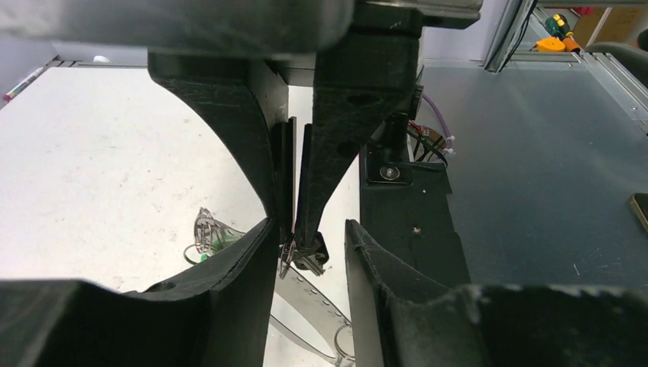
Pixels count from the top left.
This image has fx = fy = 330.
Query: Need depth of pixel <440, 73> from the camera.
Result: roughly 0.717 m
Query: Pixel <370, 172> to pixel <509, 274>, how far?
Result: roughly 0.231 m
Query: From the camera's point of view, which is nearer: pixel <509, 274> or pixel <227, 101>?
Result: pixel <227, 101>
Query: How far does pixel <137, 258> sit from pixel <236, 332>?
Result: roughly 0.417 m
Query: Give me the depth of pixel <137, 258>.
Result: roughly 0.428 m
